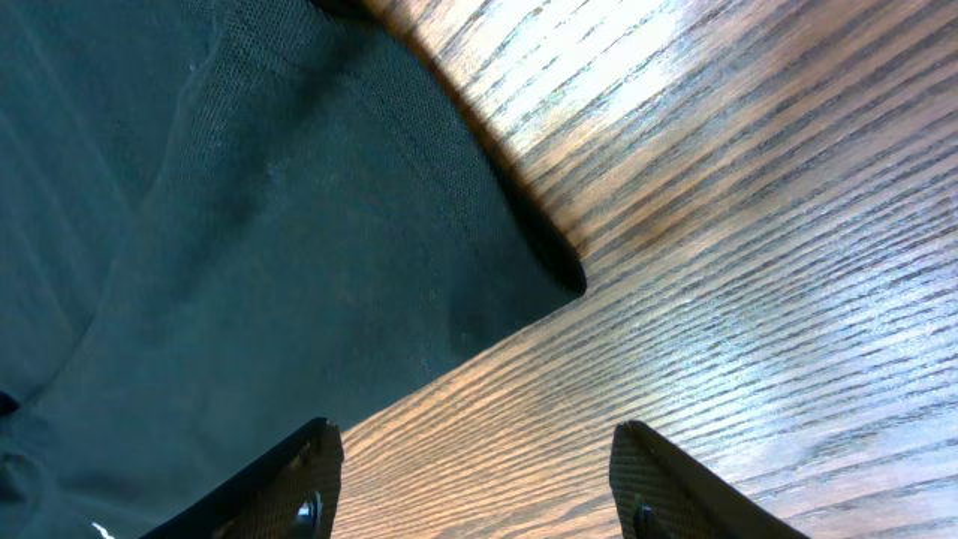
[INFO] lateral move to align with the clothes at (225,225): left: 8.3 centimetres
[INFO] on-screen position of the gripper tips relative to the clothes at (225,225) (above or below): below
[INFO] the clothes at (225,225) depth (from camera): 16.0 centimetres
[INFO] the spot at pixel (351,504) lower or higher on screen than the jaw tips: lower
